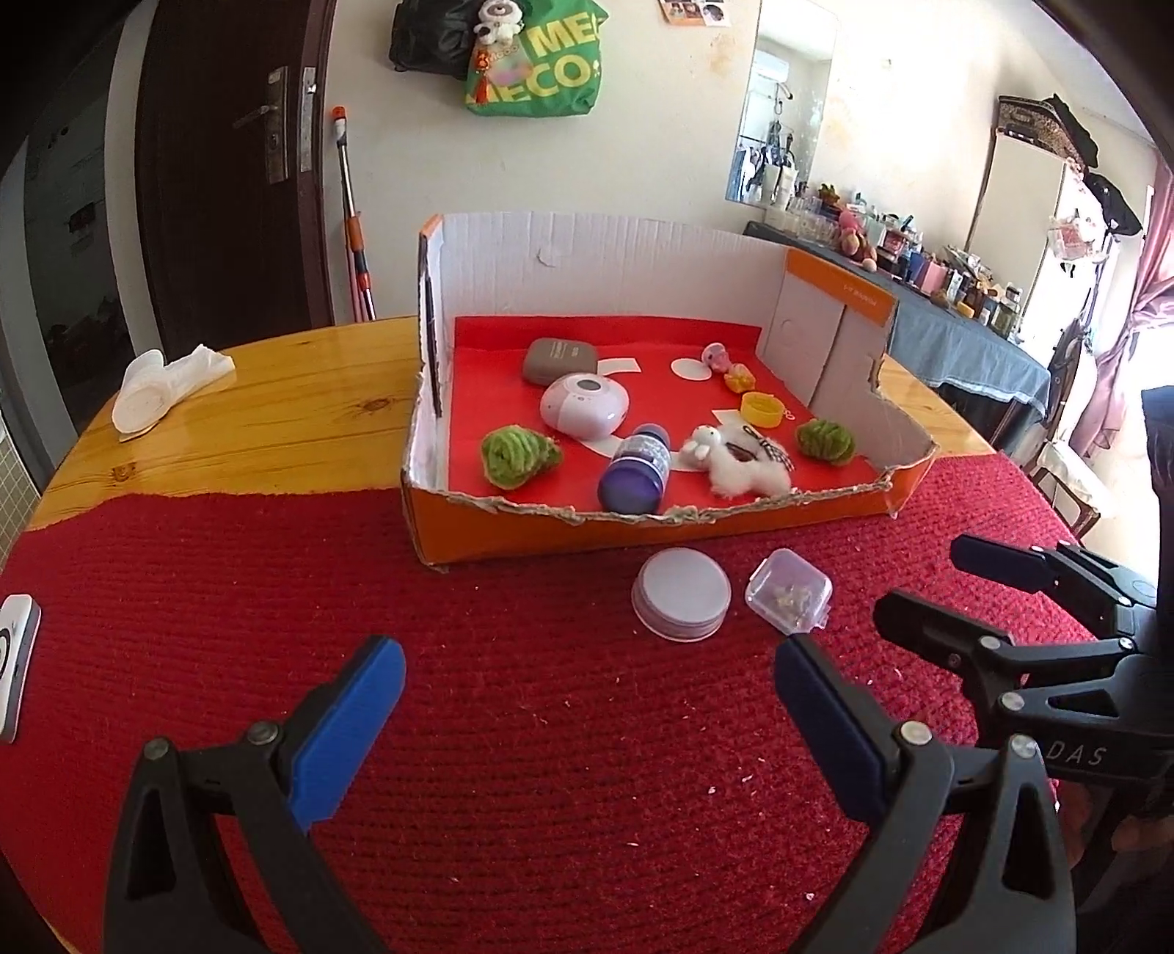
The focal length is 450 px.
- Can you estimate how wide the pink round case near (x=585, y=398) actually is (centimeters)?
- 4.4 cm
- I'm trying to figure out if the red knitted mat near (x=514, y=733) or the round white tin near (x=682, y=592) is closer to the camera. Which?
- The red knitted mat
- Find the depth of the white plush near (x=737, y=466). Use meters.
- 0.213 m
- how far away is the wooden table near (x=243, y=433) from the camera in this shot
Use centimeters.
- 23.0 cm
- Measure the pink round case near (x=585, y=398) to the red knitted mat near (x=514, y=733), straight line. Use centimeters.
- 16.3 cm
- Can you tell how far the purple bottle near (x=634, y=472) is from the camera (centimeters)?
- 17.6 cm
